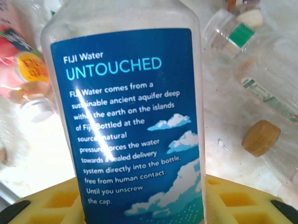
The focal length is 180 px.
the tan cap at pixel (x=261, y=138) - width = 3 centimeters
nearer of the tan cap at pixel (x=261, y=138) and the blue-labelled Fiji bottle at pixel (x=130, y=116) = The blue-labelled Fiji bottle
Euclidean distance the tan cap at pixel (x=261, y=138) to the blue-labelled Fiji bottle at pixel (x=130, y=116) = 18 centimeters
